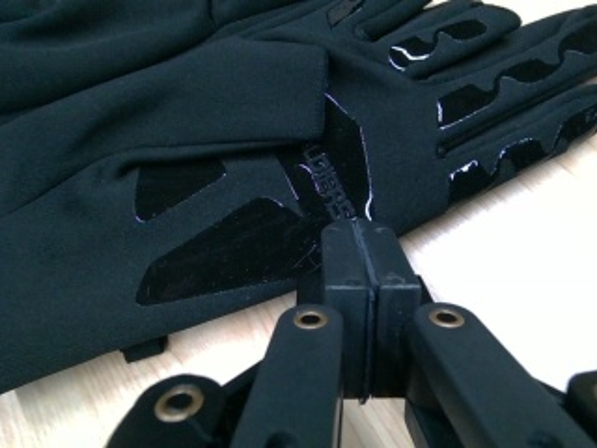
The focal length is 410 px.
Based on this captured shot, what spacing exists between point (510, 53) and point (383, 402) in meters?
0.126

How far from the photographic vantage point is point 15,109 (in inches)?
6.99

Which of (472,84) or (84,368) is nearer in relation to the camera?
(84,368)

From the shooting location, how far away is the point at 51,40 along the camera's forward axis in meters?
0.189

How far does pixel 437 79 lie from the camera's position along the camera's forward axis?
0.138m

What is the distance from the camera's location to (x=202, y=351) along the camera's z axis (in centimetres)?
10.2

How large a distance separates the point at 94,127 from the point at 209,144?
0.133 ft

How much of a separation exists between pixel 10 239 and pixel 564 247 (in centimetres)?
16.2

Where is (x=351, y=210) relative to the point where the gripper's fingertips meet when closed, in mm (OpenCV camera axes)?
(0, -10, 2)

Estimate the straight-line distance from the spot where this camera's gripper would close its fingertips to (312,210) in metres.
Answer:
0.016

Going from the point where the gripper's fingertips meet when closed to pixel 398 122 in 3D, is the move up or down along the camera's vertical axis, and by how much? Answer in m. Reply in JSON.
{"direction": "up", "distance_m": 0.039}

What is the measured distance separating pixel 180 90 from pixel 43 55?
0.082m

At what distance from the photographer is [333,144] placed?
128 mm

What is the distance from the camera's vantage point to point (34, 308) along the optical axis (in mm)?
104

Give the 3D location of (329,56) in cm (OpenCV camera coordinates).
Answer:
(1.1, -6.1, 14.6)

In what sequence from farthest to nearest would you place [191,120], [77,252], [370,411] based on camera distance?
[191,120]
[77,252]
[370,411]

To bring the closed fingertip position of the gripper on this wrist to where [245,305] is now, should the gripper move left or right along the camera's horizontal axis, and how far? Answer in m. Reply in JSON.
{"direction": "left", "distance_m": 0.028}

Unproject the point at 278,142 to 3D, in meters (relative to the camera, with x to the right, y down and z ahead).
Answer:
(-0.006, -0.026, 0.133)

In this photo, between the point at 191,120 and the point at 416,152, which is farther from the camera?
the point at 191,120

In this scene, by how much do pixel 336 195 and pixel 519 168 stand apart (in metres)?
0.053

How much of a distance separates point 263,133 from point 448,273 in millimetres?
72

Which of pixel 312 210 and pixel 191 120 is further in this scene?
pixel 191 120

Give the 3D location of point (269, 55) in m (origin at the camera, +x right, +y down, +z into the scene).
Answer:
(-0.010, -0.059, 0.143)

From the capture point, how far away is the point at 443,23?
0.494 feet

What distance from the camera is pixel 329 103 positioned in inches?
5.45

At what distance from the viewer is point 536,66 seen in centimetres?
12.8

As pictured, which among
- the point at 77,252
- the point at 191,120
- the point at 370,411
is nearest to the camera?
the point at 370,411
